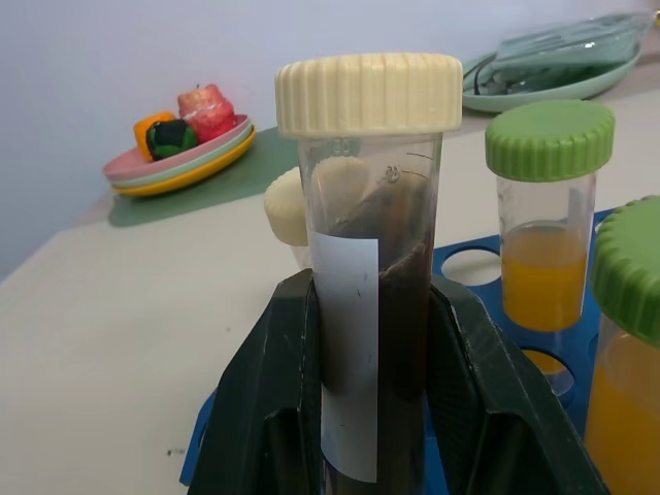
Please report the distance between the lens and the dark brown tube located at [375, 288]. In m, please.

~0.072 meters.

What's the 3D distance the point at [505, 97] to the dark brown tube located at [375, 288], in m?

~0.405 meters.

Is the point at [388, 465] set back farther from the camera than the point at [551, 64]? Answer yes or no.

No.

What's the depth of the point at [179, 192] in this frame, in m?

~0.494 meters.

